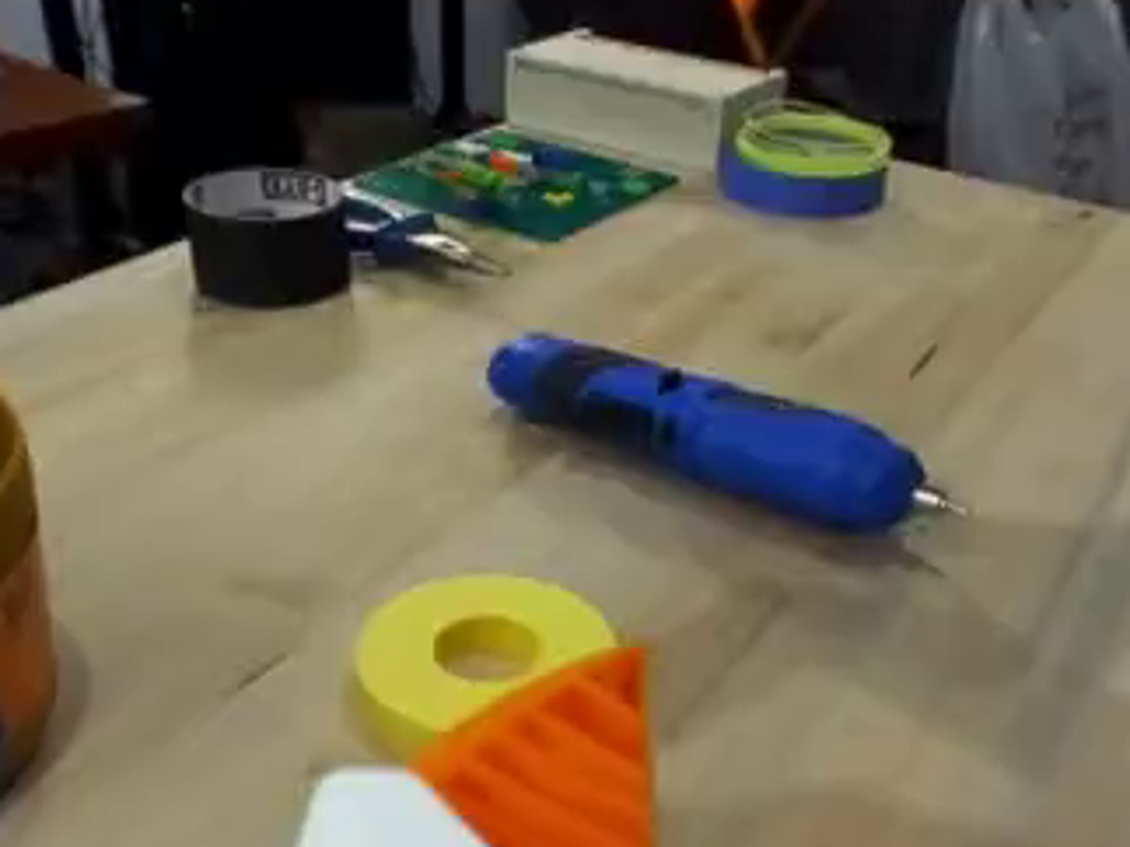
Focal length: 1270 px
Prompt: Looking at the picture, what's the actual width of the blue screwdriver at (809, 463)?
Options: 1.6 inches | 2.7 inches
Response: 1.6 inches

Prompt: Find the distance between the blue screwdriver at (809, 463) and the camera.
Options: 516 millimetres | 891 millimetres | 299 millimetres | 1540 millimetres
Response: 516 millimetres

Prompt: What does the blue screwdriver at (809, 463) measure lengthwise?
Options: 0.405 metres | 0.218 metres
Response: 0.218 metres

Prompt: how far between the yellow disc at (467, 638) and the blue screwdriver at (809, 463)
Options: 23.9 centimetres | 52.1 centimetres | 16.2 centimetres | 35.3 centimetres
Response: 16.2 centimetres

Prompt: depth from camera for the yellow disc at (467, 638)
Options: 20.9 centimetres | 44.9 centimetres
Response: 44.9 centimetres

